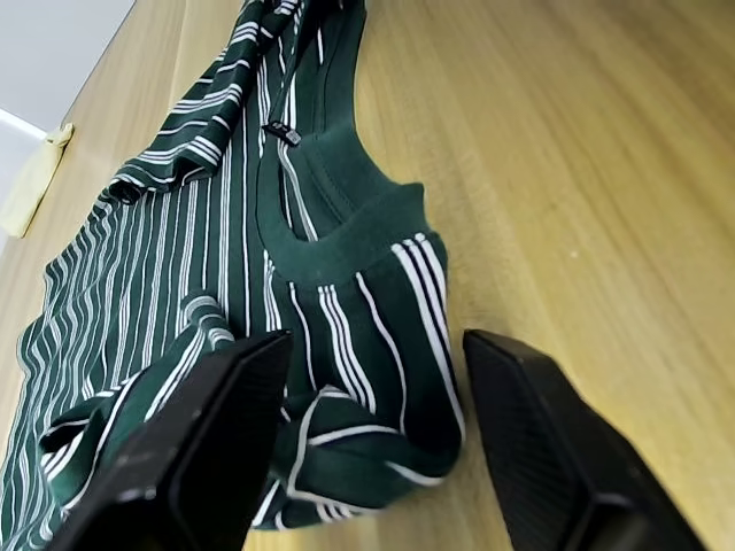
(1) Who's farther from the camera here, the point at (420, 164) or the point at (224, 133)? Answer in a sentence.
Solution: Checking the point at (420, 164) against the point at (224, 133), the farther from the camera turns out to be the point at (224, 133).
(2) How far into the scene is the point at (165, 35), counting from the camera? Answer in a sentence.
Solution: The distance between the camera and the point at (165, 35) comes out to 44 centimeters.
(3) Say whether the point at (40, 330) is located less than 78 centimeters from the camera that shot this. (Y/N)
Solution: Y.
